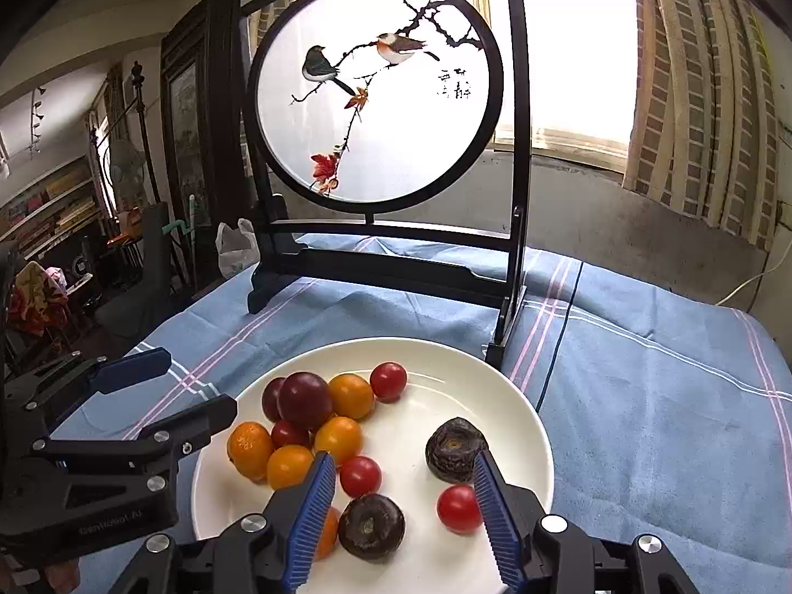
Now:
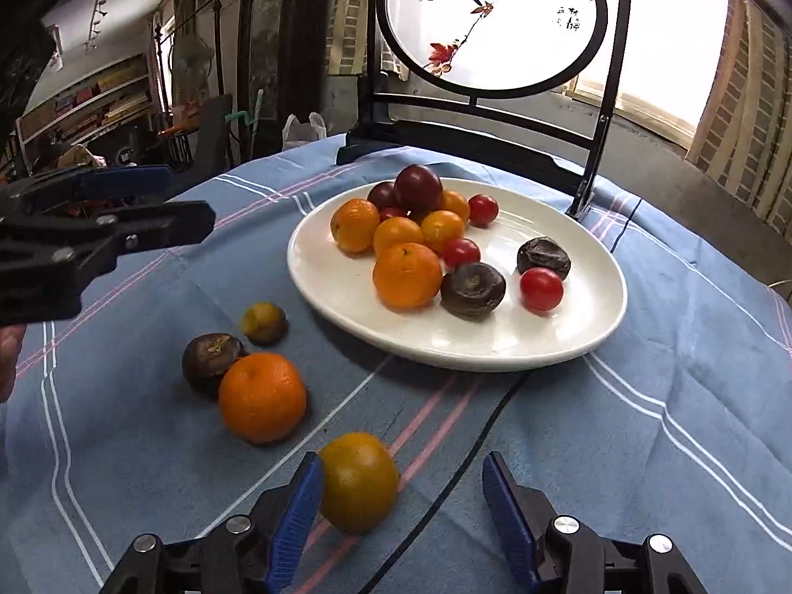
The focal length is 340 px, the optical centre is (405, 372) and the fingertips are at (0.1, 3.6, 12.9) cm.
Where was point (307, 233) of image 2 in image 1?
[210, 459]
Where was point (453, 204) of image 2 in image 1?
[350, 398]
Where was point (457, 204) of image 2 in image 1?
[354, 395]
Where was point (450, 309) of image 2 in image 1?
[352, 552]
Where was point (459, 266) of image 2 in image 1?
[354, 506]
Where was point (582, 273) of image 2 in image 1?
[506, 442]
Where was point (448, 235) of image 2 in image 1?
[343, 454]
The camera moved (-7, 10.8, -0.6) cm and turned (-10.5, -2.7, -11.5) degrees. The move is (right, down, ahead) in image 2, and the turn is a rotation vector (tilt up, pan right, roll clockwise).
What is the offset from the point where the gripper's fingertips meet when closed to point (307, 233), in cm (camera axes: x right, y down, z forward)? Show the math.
In image 1: (210, 459)
Lens distortion: too large to triangulate
Depth by eye ≈ 24.1 cm
Right of the camera ≈ -7.7 cm
Down from the camera ≈ -10.9 cm
From the fingertips = (right, down, depth) - fingertips = (-7.7, -10.9, 24.1) - (0.1, 3.6, 12.9) = (-7.8, -14.5, 11.2) cm
Would closing now pinch that exact spot? no
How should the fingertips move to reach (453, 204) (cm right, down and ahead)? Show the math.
In image 1: (350, 398)
Lens distortion: too large to triangulate
Depth by eye ≈ 26.9 cm
Right of the camera ≈ 4.2 cm
Down from the camera ≈ -14.6 cm
From the fingertips = (right, down, depth) - fingertips = (4.2, -14.6, 26.9) - (0.1, 3.6, 12.9) = (4.1, -18.2, 14.0) cm
Would closing now pinch that exact spot? no
